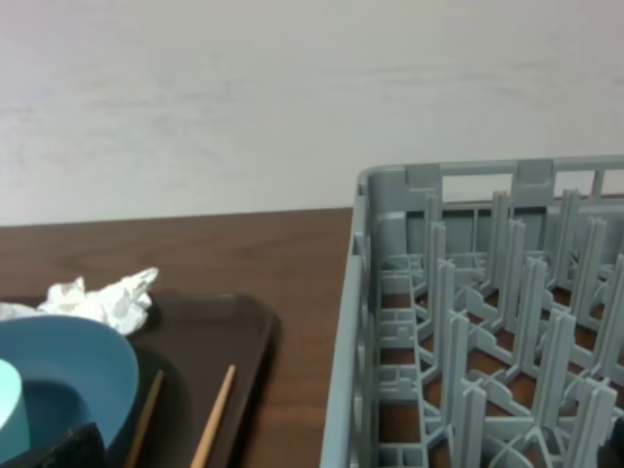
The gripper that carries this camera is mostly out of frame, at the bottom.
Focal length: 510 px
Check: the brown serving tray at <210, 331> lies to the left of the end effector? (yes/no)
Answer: Yes
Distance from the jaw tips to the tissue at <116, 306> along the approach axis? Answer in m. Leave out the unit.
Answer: 0.290
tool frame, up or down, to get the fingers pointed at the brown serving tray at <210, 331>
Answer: down
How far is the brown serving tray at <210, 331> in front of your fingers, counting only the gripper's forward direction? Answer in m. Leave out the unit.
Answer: 0.286
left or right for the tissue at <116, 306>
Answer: left
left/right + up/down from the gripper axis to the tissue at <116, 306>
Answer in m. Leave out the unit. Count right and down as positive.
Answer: [-0.187, 0.118]
